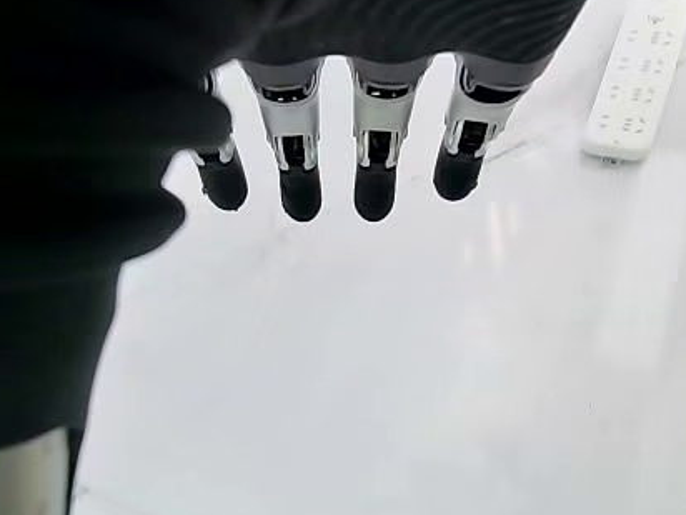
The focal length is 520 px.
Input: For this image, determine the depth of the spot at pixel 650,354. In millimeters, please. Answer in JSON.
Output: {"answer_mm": 557}
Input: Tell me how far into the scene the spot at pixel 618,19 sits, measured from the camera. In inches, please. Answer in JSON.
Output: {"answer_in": 28.0}
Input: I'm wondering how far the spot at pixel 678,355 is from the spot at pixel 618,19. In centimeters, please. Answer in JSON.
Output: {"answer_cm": 44.1}
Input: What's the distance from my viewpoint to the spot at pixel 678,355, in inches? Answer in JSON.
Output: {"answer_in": 21.6}
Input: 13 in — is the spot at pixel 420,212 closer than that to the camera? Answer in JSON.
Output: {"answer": false}
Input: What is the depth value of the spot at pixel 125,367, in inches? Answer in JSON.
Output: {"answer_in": 28.7}
